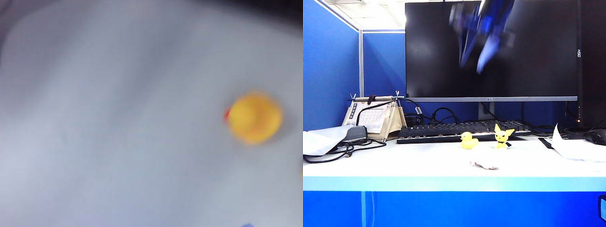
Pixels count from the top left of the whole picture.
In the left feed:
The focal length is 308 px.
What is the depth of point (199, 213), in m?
0.311
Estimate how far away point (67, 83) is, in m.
0.341
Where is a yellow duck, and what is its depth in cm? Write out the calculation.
Position in the image: (255, 117)
Edge pixels: (235, 136), (272, 100)
Apparent span = sqrt((272 - 235)**2 + (136 - 100)**2) = 52 px
Real span ~ 5.1 cm
Depth = focal length * real span / apparent span = 308 * 5.1 / 52 = 30.2 cm
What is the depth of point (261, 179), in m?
0.308
